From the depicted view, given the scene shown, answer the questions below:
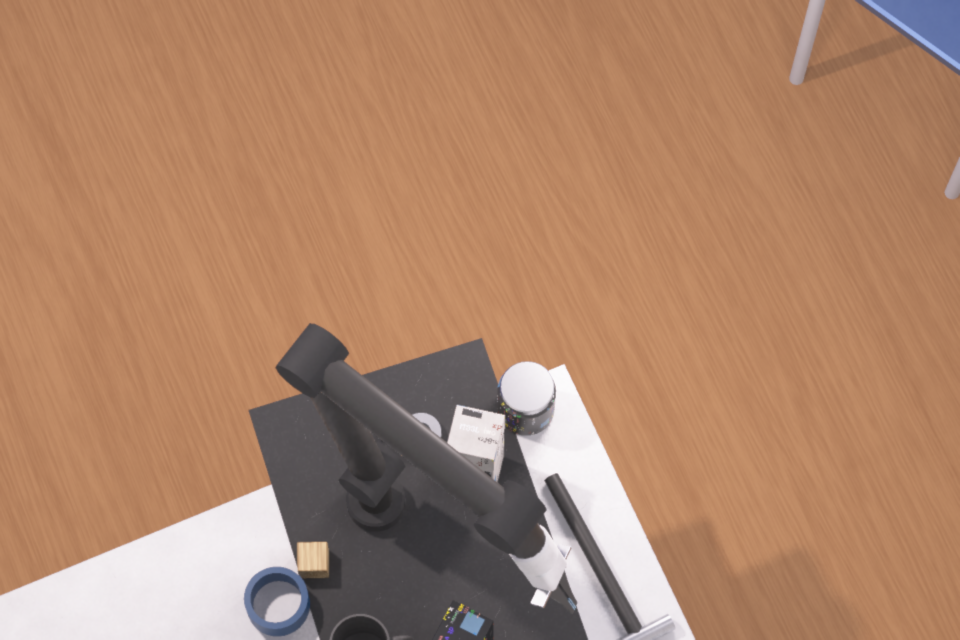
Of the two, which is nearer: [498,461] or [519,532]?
[519,532]

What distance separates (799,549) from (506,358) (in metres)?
0.650

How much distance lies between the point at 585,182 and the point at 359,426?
138.2 cm

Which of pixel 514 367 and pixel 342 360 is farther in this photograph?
pixel 514 367

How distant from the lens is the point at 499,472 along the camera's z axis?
3.665m

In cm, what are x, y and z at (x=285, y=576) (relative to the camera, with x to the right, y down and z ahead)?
(-29.3, 38.6, 357.3)

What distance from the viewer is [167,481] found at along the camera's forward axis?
4.385 meters

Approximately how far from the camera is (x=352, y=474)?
347.1cm

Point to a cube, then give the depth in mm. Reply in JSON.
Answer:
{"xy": [313, 560], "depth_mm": 3572}

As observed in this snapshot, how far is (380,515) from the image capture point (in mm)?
3607

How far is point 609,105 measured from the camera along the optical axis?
183.62 inches

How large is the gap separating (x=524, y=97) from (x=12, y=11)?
103.8cm

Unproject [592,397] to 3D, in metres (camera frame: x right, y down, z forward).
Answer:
(0.210, 0.145, 4.444)

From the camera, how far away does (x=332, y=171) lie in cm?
461.3

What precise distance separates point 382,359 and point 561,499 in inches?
36.21

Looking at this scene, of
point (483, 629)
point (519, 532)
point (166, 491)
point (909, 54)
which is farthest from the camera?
point (909, 54)

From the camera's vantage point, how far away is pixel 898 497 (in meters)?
4.373

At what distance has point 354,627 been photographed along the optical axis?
3.535 meters
